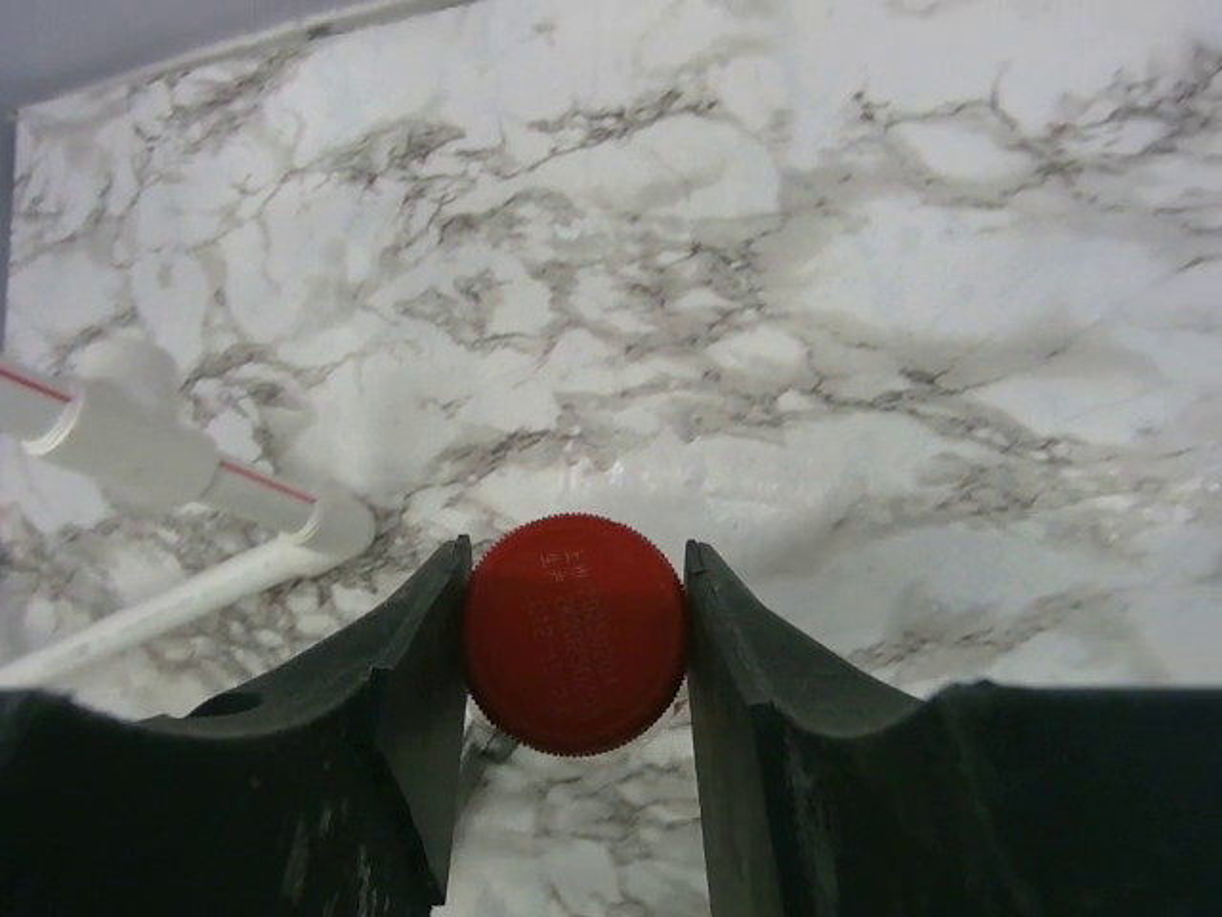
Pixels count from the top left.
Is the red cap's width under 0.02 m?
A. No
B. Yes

A. No

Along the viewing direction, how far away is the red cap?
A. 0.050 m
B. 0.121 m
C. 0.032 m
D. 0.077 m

B. 0.121 m

